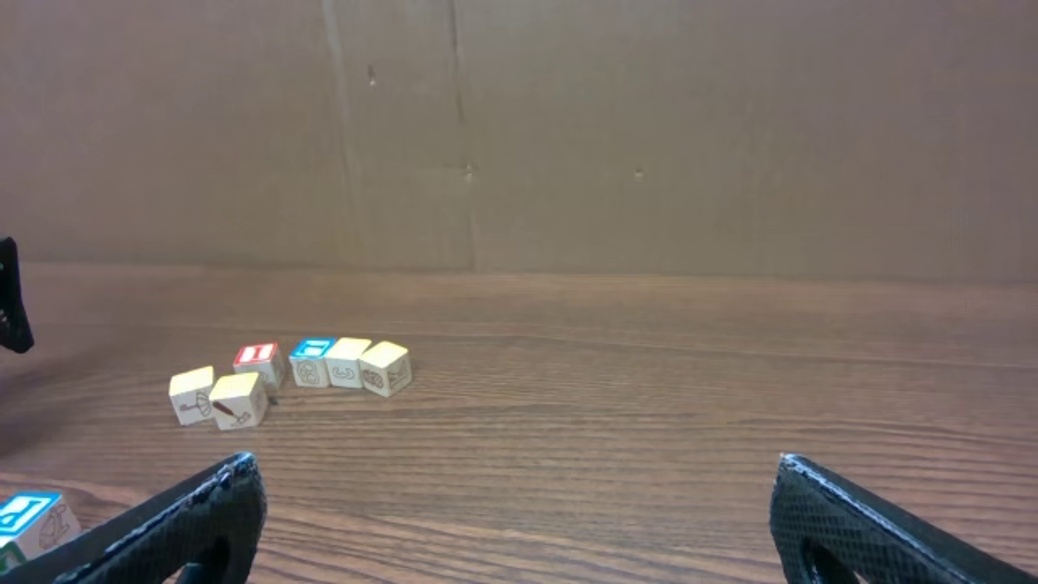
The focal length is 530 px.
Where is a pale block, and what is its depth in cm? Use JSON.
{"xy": [383, 359], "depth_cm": 42.6}
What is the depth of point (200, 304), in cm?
61.0
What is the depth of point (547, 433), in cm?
37.8
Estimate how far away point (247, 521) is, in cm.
9.0
